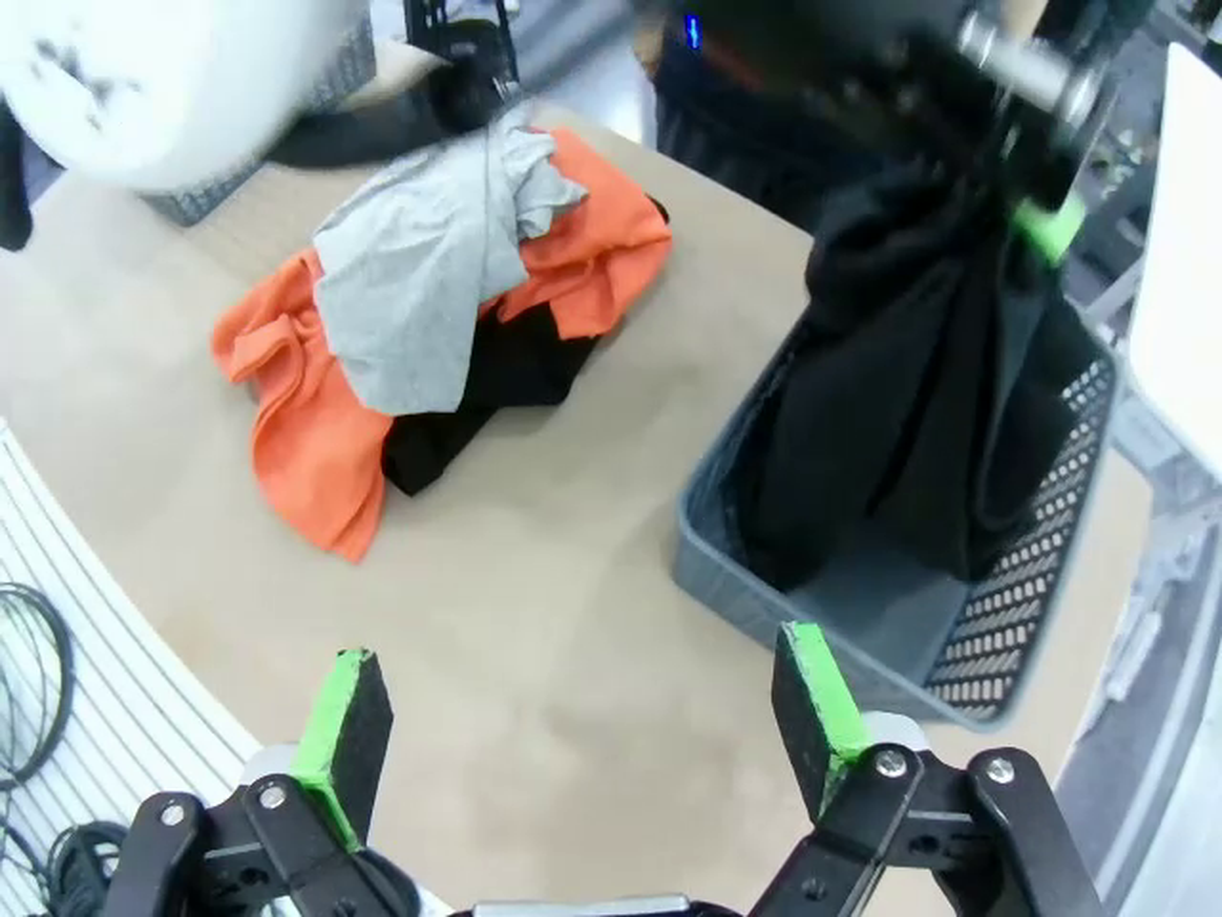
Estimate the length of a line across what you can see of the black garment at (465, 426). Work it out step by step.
Physical span ~ 16.1 cm
Edge pixels: (407, 493), (555, 323)
Span in pixels = sqrt((555 - 407)**2 + (493 - 323)**2) = 225 px
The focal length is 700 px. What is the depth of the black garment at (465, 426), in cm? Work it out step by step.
Depth = focal length * physical span / span in pixels = 700 * 16.1 / 225 = 50.1 cm
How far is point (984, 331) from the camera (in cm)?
22.7
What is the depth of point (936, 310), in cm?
23.7
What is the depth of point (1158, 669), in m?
1.308
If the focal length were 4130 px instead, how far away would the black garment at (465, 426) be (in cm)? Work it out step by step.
Depth = focal length * physical span / span in pixels = 4130 * 16.1 / 225 = 295.5 cm
